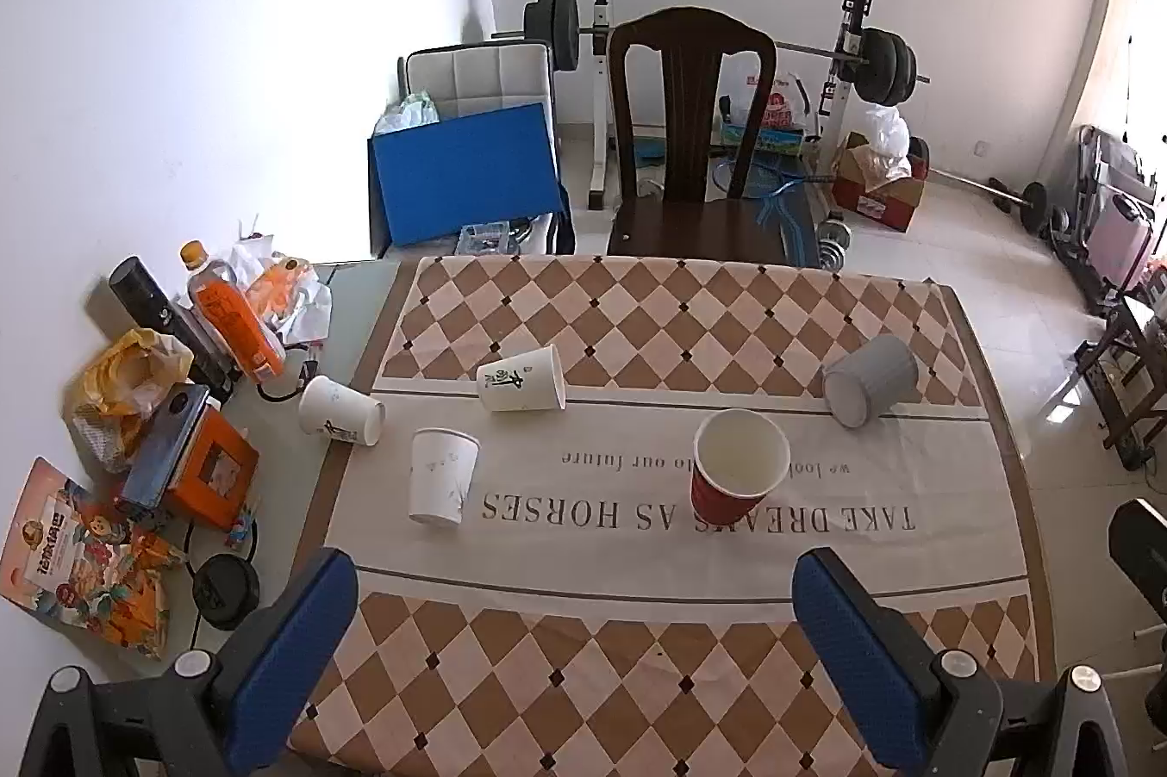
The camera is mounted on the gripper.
### Give me the depth of the white cup at (441, 476). Measure in cm.
50.6 centimetres

### Give the pixel coordinates of a dark wooden chair.
(694, 149)

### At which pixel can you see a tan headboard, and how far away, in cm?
I can't find the tan headboard in this picture.

